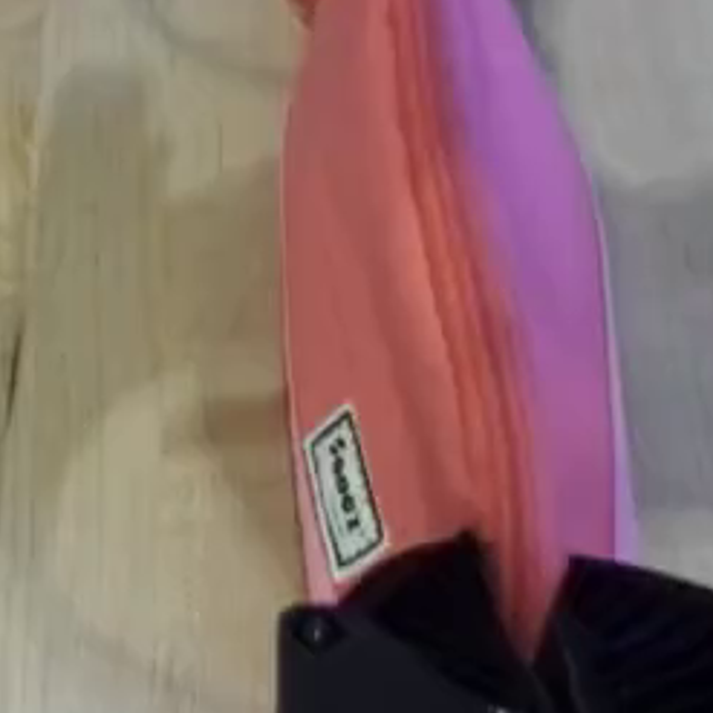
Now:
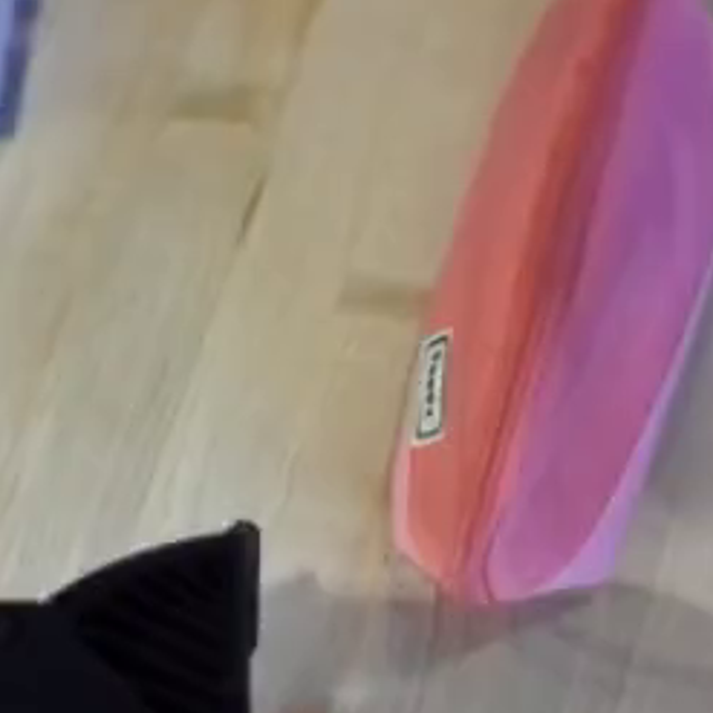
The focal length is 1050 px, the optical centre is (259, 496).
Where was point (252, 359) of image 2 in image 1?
[70, 552]
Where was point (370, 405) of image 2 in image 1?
[247, 563]
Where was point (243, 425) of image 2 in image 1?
[84, 643]
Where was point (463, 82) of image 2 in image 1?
[228, 163]
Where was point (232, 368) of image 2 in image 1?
[46, 572]
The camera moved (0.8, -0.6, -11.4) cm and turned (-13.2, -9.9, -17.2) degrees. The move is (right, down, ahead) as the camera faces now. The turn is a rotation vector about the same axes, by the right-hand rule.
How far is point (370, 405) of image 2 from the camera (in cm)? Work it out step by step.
In image 1: (247, 563)
Lens distortion: small
Without the rotation = (247, 563) rotated by (13.2, 9.9, 17.2) degrees = (446, 343)
Disparity in x = 446 − 370 = 76 px
Pixels from centre = 446 − 259 = 187 px
Depth = (focal length × move right − pixels from centre × move ahead) ÷ disparity = (1050 × 0.8 − 187 × (-11.4)) ÷ 76 = (840 − (-2131.8)) ÷ 76 = 2971.8 ÷ 76 = 39.1 cm
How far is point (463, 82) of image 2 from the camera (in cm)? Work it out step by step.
In image 1: (228, 163)
Lens distortion: small
Without the rotation = (228, 163) rotated by (13.2, 9.9, 17.2) degrees = (568, -100)
Disparity in y = -100 − 82 = -182 px
Pixels from centre = -100 − 496 = -596 px
Depth = (focal length × move down − pixels from centre × move ahead) ÷ disparity = (1050 × (-0.6) − (-596) × (-11.4)) ÷ (-182) = (-630 − 6794.4) ÷ (-182) = -7424.4 ÷ (-182) = 40.8 cm
